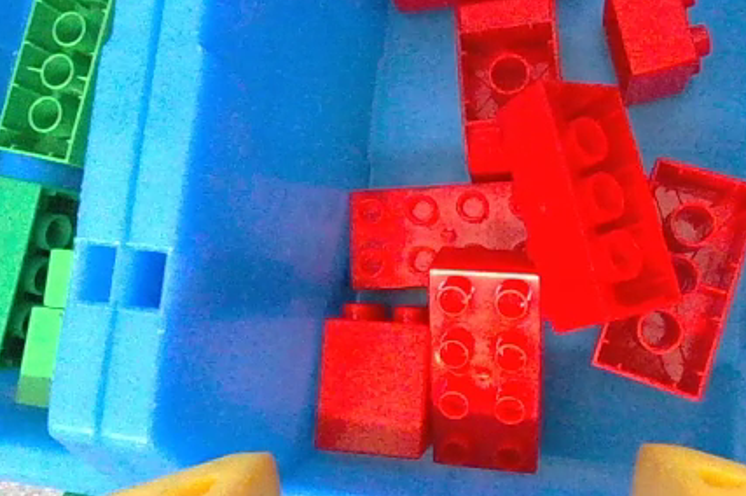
Suppose a fan blew on the red lego at (663, 346) from the side that faces the centre of the picture. Which way would it get pushed, left or right? Return JSON. Answer: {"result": "right"}
For someone behind the camera facing the same way, is the green brick at (46, 117) on their left-hand side? Return JSON. Answer: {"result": "yes"}
Which would survive longer if the image were gradually cropped from the right: the green lego at (25, 219) or the red lego at (663, 346)? Return JSON. Answer: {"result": "the green lego"}
